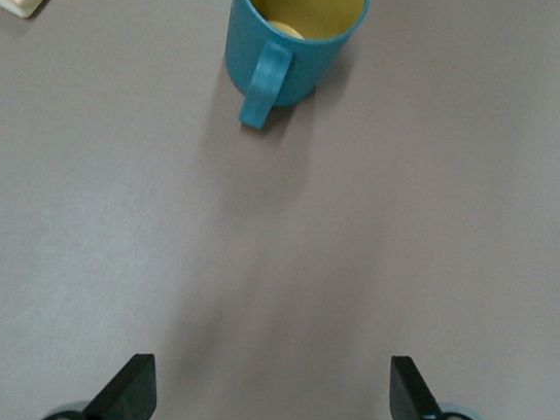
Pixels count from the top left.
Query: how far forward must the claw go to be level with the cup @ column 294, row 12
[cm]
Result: 16.3 centimeters
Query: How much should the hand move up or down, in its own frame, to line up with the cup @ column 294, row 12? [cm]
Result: up: 20.5 centimeters
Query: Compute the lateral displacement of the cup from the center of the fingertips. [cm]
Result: right: 0.6 centimeters
